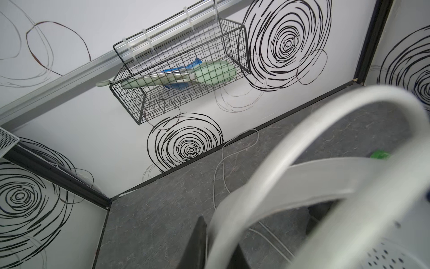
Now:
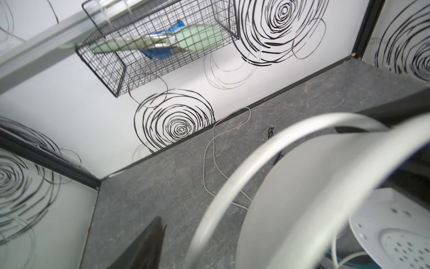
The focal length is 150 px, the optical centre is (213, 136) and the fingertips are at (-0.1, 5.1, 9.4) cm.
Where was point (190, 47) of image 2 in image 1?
[207, 81]
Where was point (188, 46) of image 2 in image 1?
[206, 81]
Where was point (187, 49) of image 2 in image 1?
[204, 83]
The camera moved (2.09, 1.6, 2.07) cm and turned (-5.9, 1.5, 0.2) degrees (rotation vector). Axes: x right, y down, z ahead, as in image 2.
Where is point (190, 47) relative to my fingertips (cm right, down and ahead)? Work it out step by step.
In image 1: (207, 81)
Lens distortion: small, but non-square pixels can throw off triangulation
Estimated depth: about 26.9 cm
Right of the camera: about -4.1 cm
Down from the camera: about -15.0 cm
Offset = (right, down, depth) - fingertips = (-4.1, -15.0, 26.9) - (-0.1, 5.1, 9.4) = (-4.0, -20.1, 17.5) cm
If I closed now, would that point be between the fingertips? no
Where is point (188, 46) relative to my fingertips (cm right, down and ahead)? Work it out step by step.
In image 1: (206, 81)
Lens distortion: small, but non-square pixels can throw off triangulation
Estimated depth: about 26.8 cm
Right of the camera: about -4.4 cm
Down from the camera: about -15.0 cm
Offset = (right, down, depth) - fingertips = (-4.4, -15.0, 26.8) - (-0.1, 5.1, 9.4) = (-4.3, -20.1, 17.4) cm
If I closed now, would that point be between the fingertips? no
